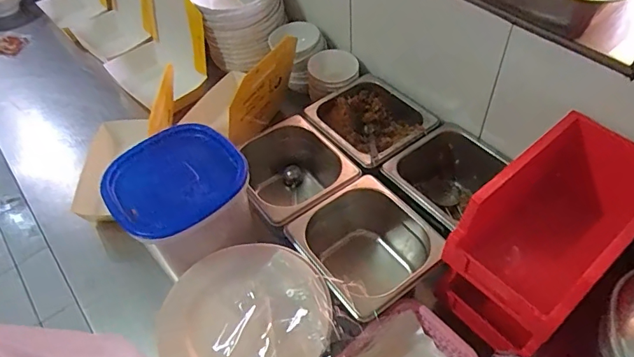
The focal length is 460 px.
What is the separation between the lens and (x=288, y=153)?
0.791m

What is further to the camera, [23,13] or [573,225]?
[23,13]

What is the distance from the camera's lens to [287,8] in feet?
2.837

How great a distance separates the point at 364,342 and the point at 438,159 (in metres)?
0.327

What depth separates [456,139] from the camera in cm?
71.8

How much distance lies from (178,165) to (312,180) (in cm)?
26.6

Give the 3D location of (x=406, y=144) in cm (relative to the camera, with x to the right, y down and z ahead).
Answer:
(13.8, -5.3, 71.0)

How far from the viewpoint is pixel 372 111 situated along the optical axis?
2.617ft

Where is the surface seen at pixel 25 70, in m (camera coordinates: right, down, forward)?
(-0.661, -0.245, 1.045)

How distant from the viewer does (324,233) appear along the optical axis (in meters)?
0.686

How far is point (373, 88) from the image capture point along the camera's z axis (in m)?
0.813

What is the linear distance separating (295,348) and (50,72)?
0.868 metres

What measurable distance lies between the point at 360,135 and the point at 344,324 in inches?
12.66

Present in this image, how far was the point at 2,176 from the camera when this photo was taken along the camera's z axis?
211.4cm

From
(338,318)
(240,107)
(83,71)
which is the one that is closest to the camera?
(338,318)

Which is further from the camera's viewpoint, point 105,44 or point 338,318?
point 105,44

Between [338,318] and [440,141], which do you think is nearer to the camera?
[338,318]

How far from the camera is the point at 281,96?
862mm

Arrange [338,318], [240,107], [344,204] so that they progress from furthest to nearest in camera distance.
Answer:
[240,107] → [344,204] → [338,318]

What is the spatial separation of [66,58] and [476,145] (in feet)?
2.989

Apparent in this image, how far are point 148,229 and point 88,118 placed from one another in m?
0.534

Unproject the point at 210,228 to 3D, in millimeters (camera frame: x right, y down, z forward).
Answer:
(-155, 73, 669)

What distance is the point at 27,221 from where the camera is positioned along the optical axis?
178.6cm
